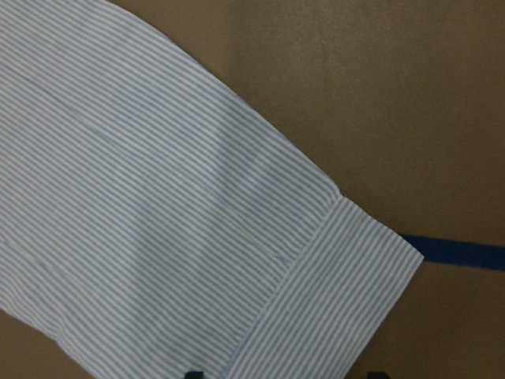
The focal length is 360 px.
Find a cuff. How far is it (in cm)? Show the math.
Location: (340, 299)
Edge pixels: (279, 284), (366, 343)
Apparent size = √((366 − 279)² + (343 − 284)²) = 105 px
True size ≈ 4.3 cm
Distance from the camera = focal length × true size / apparent size = 360 × 4.3 / 105 = 14.7 cm
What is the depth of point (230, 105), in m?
0.161
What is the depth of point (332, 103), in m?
0.156
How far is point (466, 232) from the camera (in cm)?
14.9
